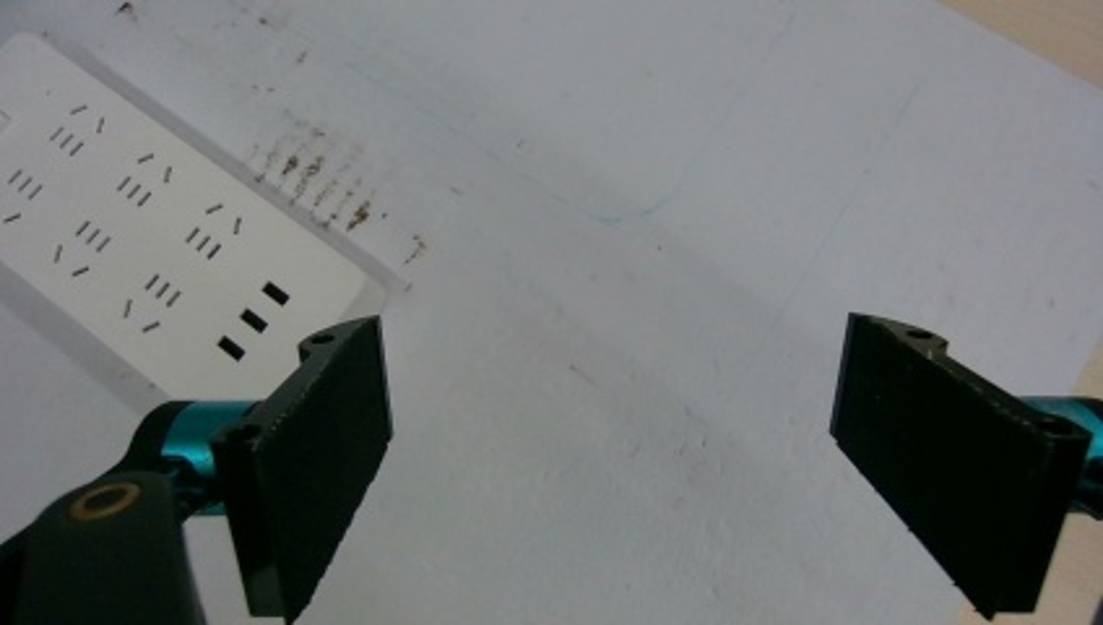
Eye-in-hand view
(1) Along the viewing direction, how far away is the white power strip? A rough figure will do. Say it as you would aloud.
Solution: two hundred thirty-six millimetres
